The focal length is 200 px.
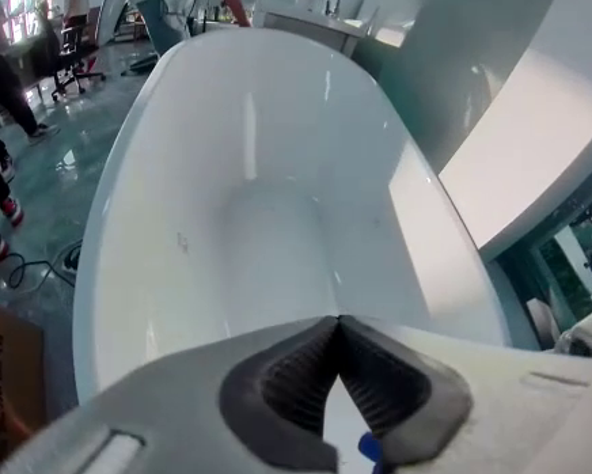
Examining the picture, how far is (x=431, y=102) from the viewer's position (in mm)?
525

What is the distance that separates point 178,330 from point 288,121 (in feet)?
2.384

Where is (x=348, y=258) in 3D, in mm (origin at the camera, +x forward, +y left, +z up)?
(656, -169, -73)

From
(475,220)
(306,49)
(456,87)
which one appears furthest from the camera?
(306,49)

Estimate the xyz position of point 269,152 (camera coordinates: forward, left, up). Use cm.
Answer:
(76.7, 11.0, 32.4)

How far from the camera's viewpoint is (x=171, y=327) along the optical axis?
31.7 cm

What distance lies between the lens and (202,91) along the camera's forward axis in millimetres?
542

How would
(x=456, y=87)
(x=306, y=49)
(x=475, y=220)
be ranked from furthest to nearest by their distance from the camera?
(x=306, y=49)
(x=456, y=87)
(x=475, y=220)

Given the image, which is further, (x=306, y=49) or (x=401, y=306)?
(x=306, y=49)

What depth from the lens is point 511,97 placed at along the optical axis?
0.203 m

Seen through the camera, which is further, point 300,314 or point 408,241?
point 300,314

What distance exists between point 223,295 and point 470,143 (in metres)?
0.750

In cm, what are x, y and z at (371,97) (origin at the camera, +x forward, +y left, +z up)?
(58.8, -24.7, 49.1)

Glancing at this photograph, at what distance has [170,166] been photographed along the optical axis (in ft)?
1.397

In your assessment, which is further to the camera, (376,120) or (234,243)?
(234,243)

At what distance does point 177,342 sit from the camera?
0.317 metres

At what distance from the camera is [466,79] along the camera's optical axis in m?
0.375

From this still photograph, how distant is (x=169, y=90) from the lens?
39.0 cm

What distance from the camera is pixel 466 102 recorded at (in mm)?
393

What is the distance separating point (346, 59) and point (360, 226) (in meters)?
0.659

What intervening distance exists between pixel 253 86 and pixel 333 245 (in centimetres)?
64.8

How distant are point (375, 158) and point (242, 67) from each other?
1.869ft

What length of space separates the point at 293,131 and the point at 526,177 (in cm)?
73.1
